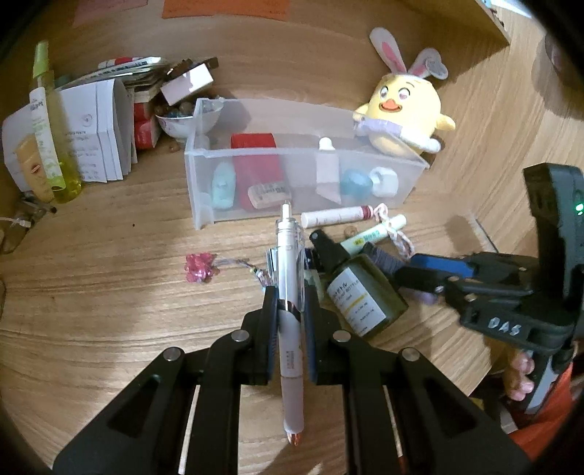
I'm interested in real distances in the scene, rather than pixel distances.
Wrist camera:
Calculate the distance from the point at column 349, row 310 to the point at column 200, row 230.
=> 6 inches
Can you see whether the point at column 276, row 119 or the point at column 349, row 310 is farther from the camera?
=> The point at column 276, row 119
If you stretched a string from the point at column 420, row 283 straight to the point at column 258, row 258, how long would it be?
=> 5 inches
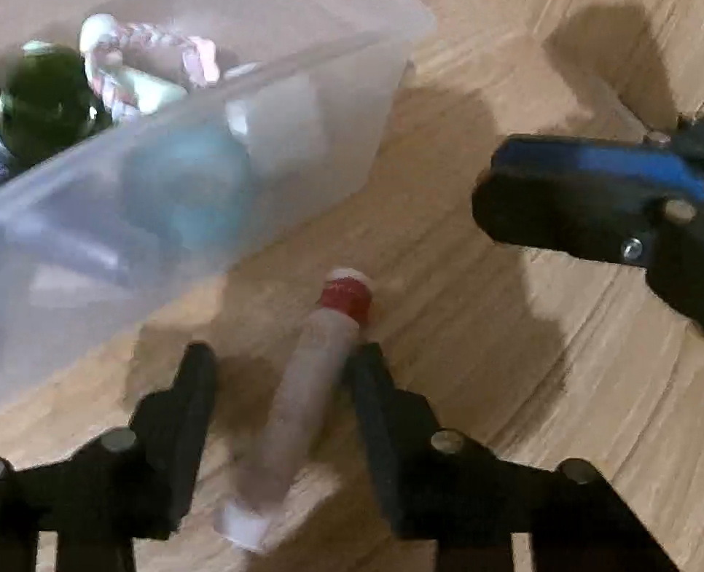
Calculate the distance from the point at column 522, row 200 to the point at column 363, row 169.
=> 3 inches
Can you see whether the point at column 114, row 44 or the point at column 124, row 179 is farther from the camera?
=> The point at column 114, row 44
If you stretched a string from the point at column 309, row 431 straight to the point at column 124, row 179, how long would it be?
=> 3 inches
